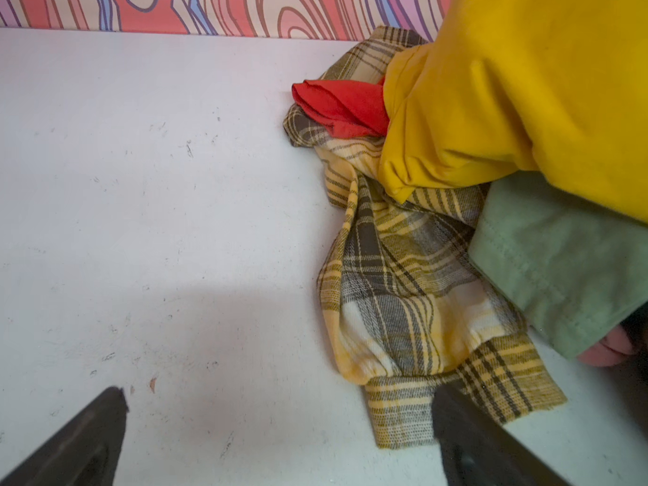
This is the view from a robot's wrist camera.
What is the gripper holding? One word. Nothing
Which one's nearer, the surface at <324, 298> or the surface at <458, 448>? surface at <458, 448>
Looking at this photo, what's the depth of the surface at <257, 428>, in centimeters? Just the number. 19.3
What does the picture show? A pile of clothes or fabric, including plaid, yellow, green and red pieces, lies on a scuffed white surface with gripper fingers at the bottom edge.
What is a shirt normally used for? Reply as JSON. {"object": "shirt", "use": "wearing on the upper body"}
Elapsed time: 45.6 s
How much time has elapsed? 45.6 seconds
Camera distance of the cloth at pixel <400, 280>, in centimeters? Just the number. 24.8
